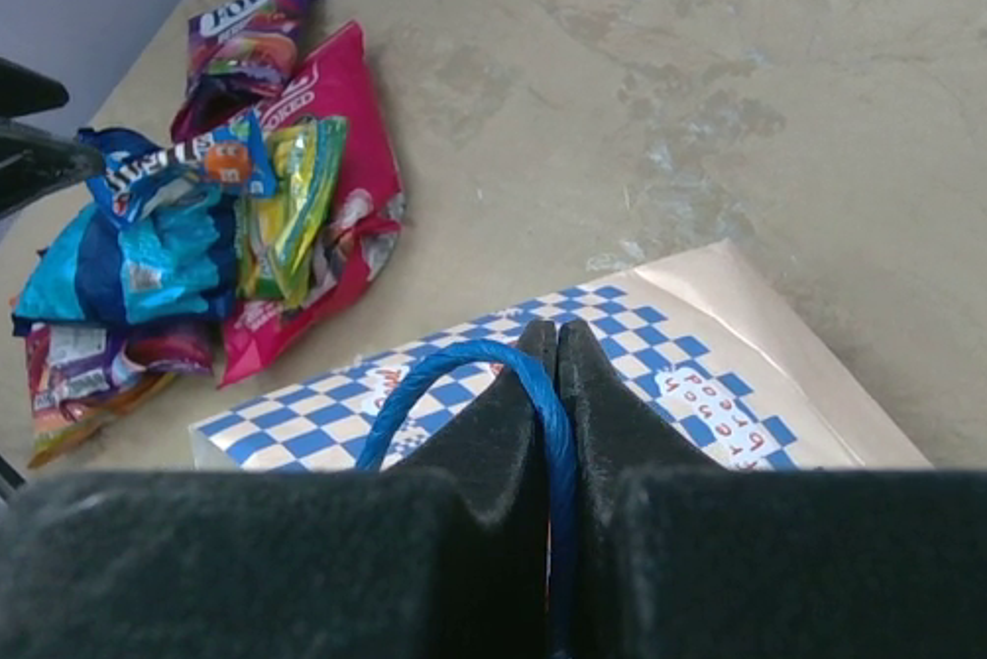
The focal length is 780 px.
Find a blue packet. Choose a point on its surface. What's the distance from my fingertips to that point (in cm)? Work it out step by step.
Where the fingertips would meet: pixel (557, 334), depth ≈ 15.0 cm
Blue packet: pixel (168, 266), depth ≈ 52.7 cm
Ahead = object depth - fingertip depth = 52.7 - 15.0 = 37.7 cm
Right of the fingertips ≈ -27.0 cm
Down from the fingertips ≈ -0.6 cm
Distance = sqrt(ahead^2 + right^2 + down^2) = sqrt(37.7^2 + (-27.0)^2 + (-0.6)^2) = 46.4 cm
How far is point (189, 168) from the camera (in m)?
0.515
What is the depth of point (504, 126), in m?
0.604
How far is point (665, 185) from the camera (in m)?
0.548
